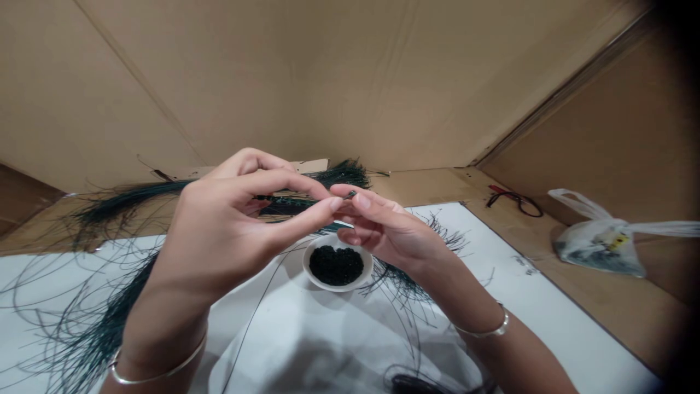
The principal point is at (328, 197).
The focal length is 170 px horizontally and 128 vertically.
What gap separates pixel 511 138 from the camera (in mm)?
491

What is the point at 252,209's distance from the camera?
4.89 inches

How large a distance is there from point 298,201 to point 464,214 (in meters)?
0.49

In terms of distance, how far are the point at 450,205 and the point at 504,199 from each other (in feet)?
0.54

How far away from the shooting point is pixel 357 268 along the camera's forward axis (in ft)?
1.01

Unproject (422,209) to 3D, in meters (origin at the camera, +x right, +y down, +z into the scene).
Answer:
(0.245, 0.043, 0.450)

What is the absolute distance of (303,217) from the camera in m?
0.10

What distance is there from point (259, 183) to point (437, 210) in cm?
48.1

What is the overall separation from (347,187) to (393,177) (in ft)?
1.46

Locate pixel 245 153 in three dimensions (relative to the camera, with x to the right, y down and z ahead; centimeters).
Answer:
(-5.4, -3.8, 11.3)

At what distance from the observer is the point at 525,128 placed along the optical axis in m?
0.46

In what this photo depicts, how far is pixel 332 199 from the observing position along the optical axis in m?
0.12

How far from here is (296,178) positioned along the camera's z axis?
106 mm

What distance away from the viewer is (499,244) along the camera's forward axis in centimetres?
38.2

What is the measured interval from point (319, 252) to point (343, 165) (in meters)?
0.30

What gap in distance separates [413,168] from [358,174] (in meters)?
0.22

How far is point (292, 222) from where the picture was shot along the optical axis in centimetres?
10.1

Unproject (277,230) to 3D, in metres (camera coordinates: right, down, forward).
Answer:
(-0.028, 0.024, 0.097)
